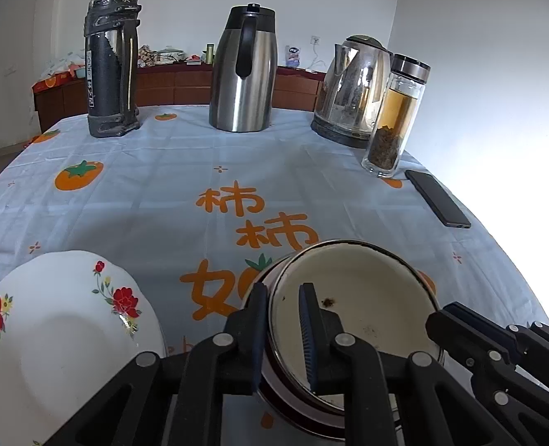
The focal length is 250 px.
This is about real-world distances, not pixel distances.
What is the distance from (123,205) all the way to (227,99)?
0.958 feet

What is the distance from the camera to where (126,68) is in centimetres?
34.1

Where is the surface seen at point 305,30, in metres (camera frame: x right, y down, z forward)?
(0.282, -1.842, 1.898)

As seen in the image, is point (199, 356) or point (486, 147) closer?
point (199, 356)

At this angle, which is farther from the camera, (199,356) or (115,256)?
(115,256)

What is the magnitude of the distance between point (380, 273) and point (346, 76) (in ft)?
1.490

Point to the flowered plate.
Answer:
(56, 350)

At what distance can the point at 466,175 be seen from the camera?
1349mm

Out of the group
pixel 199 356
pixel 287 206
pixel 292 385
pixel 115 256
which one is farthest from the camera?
pixel 287 206

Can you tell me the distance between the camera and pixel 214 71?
0.433 m

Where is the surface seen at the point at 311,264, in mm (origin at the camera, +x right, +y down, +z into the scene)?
(22, 24, 149)

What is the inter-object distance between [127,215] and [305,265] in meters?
0.217

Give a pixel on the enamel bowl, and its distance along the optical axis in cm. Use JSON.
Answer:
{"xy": [355, 313], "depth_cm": 15.3}

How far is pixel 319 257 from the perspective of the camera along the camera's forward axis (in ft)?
0.495

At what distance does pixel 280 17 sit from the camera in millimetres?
1792

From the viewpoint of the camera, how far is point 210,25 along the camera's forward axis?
5.761 ft

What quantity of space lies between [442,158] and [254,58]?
178.3cm

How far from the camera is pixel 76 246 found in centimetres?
20.7

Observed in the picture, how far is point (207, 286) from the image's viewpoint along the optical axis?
203mm
